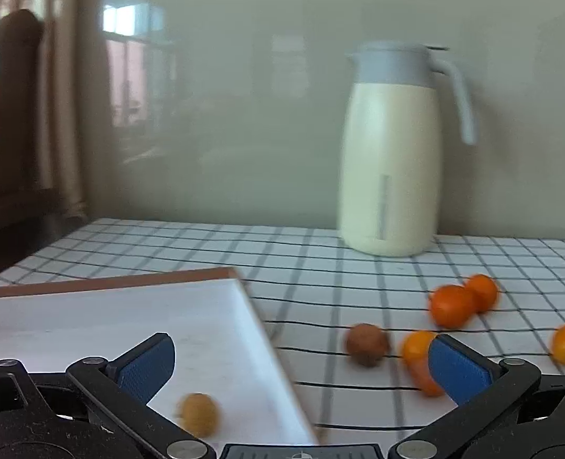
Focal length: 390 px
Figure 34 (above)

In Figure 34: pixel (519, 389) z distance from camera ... 7 cm
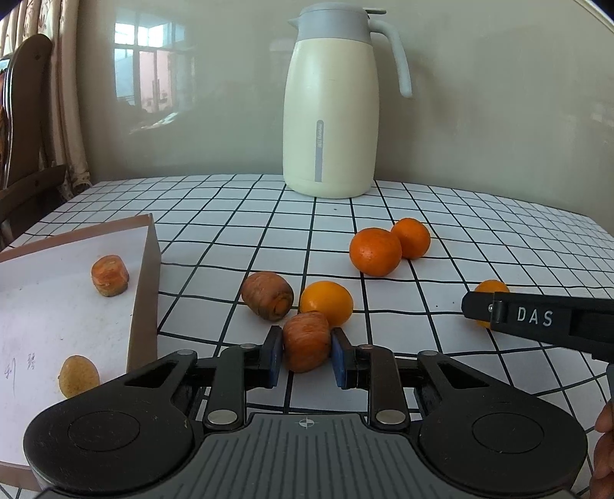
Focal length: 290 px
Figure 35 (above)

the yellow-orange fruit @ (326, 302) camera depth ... 17 cm
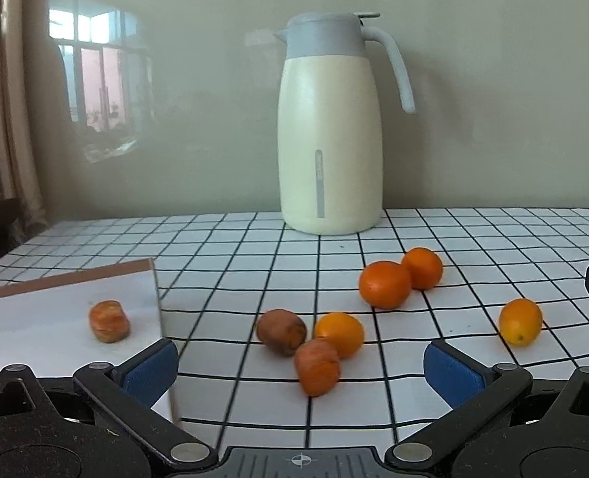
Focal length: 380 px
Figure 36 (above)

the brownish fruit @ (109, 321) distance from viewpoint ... 26 cm
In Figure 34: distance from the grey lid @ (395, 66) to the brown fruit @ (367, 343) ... 33 cm
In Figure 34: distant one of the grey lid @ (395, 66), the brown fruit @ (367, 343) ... the grey lid
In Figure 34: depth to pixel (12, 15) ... 48 cm
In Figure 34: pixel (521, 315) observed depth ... 33 cm
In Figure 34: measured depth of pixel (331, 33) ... 54 cm
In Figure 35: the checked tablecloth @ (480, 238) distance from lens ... 30 cm
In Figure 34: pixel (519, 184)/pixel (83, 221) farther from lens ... pixel (83, 221)
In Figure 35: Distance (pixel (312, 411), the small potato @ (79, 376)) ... 13 cm
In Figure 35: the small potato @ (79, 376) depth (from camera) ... 11 cm
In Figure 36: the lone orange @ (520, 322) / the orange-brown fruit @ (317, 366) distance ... 14 cm
